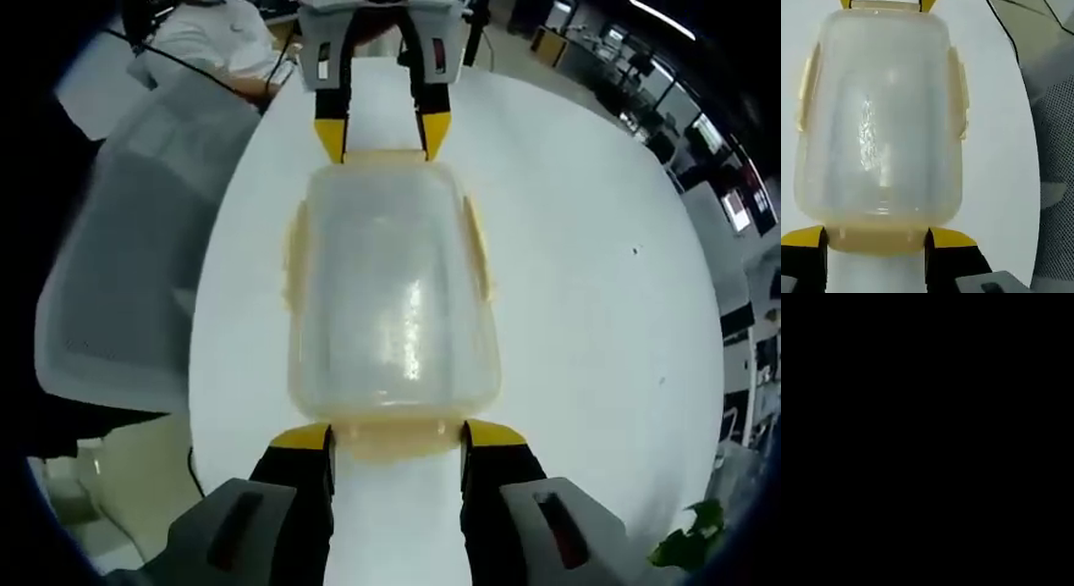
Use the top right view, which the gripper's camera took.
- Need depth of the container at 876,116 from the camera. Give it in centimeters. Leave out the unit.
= 17.6
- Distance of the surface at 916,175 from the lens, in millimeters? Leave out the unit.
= 176
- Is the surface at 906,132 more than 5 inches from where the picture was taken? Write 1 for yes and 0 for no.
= 1
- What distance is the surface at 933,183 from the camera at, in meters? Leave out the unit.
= 0.180
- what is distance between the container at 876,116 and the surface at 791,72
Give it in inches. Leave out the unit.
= 5.9
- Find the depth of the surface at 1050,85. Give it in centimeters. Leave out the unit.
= 24.9
